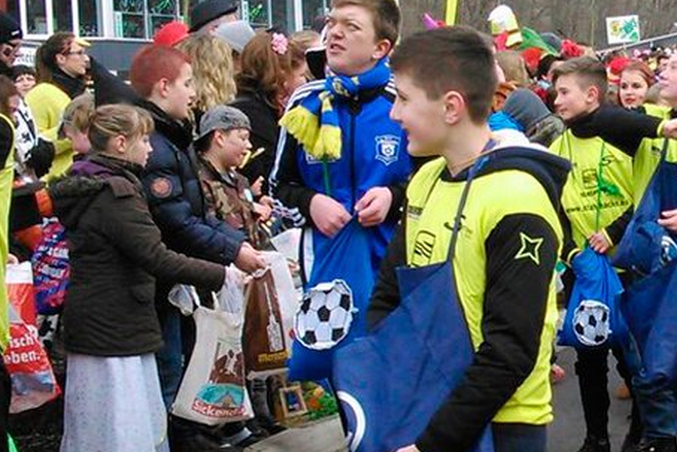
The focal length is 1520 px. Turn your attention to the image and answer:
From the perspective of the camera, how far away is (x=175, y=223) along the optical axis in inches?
273

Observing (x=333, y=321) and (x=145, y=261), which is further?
(x=145, y=261)

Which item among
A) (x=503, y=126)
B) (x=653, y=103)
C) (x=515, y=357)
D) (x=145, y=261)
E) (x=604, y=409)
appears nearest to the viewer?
(x=515, y=357)

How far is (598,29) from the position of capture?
40222mm

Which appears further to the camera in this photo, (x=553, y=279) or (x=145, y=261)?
(x=145, y=261)

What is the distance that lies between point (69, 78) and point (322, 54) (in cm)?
449

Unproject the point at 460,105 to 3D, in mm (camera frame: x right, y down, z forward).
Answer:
(313, -312, 3924)

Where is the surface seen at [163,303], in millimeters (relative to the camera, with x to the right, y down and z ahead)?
(-855, 381, 7555)

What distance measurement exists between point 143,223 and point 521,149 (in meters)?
2.96

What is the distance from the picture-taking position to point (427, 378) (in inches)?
149

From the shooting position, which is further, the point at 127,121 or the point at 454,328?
the point at 127,121

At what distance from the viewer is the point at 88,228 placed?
6.59m

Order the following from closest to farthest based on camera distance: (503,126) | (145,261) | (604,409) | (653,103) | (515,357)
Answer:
(515,357) → (503,126) → (145,261) → (604,409) → (653,103)

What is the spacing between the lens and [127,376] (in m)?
6.55

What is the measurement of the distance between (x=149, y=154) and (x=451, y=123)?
319 centimetres

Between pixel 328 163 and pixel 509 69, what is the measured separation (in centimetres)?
608

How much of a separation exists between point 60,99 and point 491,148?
21.2 ft

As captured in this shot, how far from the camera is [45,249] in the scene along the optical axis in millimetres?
7405

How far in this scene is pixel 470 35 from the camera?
3993 mm

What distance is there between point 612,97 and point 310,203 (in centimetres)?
460

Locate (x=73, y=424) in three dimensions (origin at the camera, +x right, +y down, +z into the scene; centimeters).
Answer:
(-112, 84, 654)

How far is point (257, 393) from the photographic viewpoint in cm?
856

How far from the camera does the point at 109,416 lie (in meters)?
6.52
